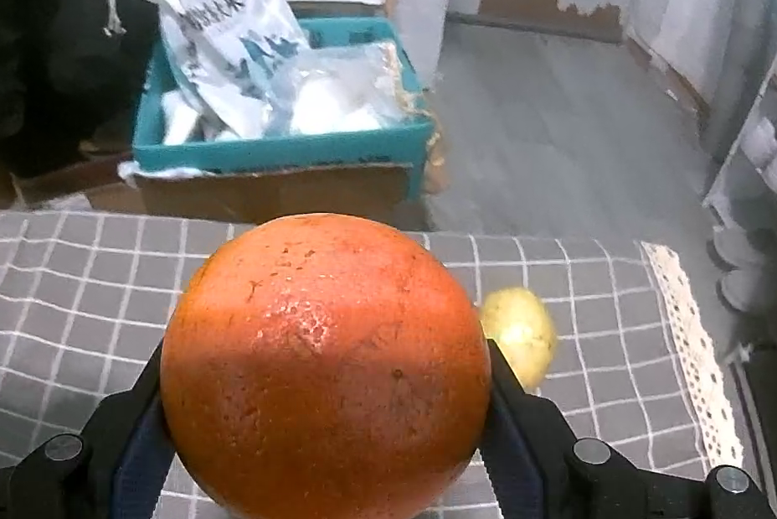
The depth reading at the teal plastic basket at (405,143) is 23.2 inches.
